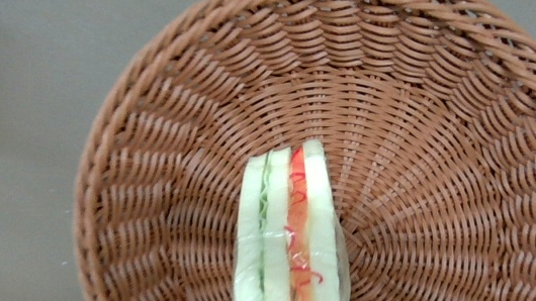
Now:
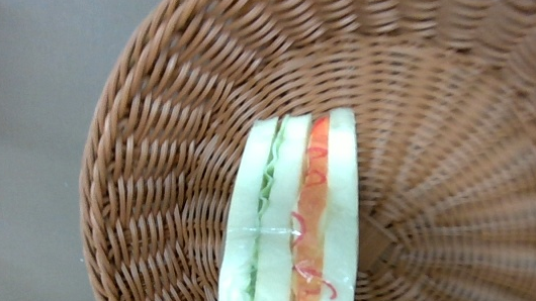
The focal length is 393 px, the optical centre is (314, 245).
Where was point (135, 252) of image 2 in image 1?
[123, 253]
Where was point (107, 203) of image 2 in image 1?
[100, 208]
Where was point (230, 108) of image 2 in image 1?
[215, 125]
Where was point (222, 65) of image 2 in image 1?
[210, 87]
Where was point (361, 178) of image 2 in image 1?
[332, 190]
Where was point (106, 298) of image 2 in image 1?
[95, 296]
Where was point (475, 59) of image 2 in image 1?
[426, 92]
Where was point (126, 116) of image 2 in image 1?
[123, 129]
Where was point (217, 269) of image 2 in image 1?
[199, 270]
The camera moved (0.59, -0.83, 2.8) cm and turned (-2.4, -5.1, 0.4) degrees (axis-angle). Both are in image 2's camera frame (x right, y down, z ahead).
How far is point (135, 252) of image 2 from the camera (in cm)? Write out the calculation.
In image 1: (123, 253)
Lens distortion: small
With the camera's turn undone = (123, 253) rotated by (2.4, 5.1, -0.4) degrees = (165, 238)
Parallax in x = 165 − 135 = 30 px
Pixels from centre = 165 − 314 = -149 px
Depth = (focal length × move right − pixels from centre × move ahead) / parallax = (393 × 0.59 − (-149) × 2.8) / 30 = (231.87 − (-417.2)) / 30 = 649.07 / 30 = 21.6 cm
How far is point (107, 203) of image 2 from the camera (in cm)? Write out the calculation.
In image 1: (100, 208)
Lens distortion: small
With the camera's turn undone = (100, 208) rotated by (2.4, 5.1, -0.4) degrees = (142, 195)
Parallax in x = 142 − 107 = 35 px
Pixels from centre = 142 − 314 = -172 px
Depth = (focal length × move right − pixels from centre × move ahead) / parallax = (393 × 0.59 − (-172) × 2.8) / 35 = (231.87 − (-481.6)) / 35 = 713.47 / 35 = 20.4 cm
